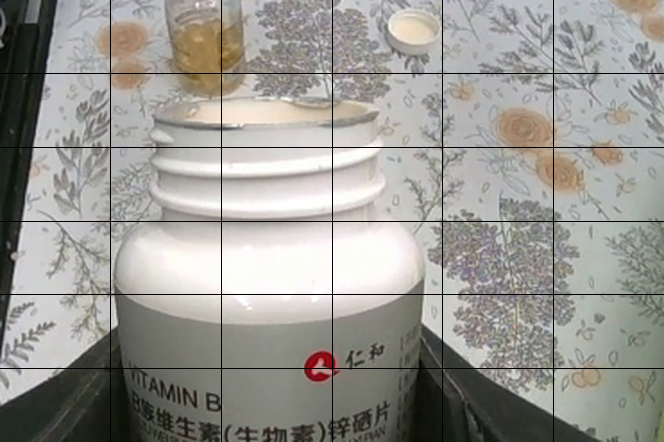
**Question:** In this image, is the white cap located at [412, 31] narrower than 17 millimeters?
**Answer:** nope

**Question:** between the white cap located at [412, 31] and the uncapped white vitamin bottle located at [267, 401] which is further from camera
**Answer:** the white cap

